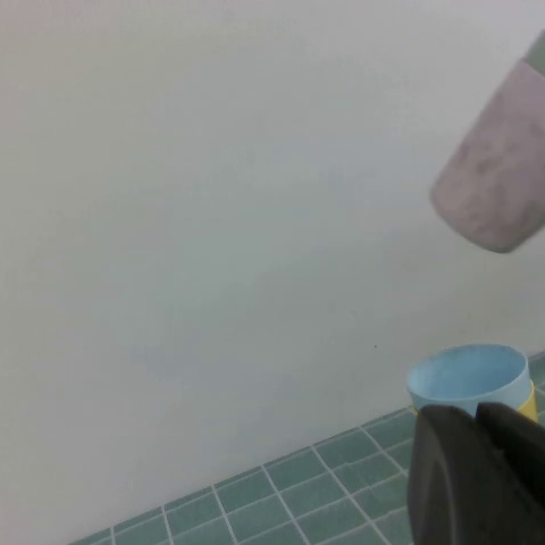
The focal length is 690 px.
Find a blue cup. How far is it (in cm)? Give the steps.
Position in the image: (467, 376)
Edges: (408, 374), (531, 383)
Size in pixels = √((531 - 408)² + (383 - 374)²) = 123 px
True size ≈ 8.3 cm
Distance = focal length × true size / size in pixels = 690 × 8.3 / 123 = 46.6 cm
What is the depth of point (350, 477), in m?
0.590
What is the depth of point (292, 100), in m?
0.586
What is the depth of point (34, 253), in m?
0.577
